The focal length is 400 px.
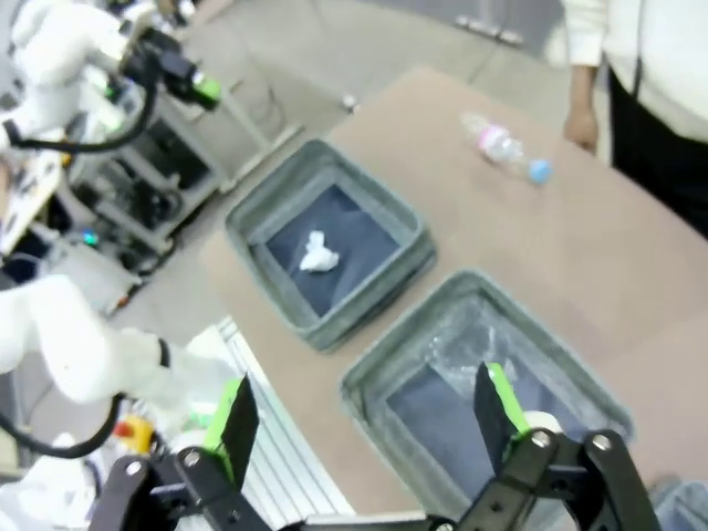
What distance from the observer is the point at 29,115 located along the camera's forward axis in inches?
18.20

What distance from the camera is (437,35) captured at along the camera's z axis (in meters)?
2.208

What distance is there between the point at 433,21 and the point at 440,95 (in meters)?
2.134

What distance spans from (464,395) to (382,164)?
411mm

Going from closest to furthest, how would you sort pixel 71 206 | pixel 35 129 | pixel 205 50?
pixel 35 129
pixel 71 206
pixel 205 50

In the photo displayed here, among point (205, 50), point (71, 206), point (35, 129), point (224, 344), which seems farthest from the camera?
point (205, 50)

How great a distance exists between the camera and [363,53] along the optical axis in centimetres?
238.1

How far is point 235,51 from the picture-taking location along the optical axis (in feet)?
10.240

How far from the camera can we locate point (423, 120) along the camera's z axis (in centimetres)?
69.3

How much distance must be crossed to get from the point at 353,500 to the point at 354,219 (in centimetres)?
41.7

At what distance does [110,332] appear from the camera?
0.504 meters

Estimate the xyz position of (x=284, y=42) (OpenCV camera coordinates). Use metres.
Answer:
(-0.534, -1.872, 2.855)

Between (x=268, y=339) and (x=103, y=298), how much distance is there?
2147mm

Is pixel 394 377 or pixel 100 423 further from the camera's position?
pixel 100 423

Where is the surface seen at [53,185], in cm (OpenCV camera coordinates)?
(-147.4, -44.7, 158.5)

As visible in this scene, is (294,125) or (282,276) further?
(294,125)

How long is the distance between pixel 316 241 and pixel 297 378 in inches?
8.29

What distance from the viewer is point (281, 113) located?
2395 mm

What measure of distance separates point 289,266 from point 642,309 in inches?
20.80

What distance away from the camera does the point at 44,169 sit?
68.37 inches

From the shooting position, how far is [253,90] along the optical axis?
8.778ft

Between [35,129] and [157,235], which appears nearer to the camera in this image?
[35,129]

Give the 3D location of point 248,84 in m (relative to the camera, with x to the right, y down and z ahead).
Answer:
(-0.773, -1.433, 2.743)
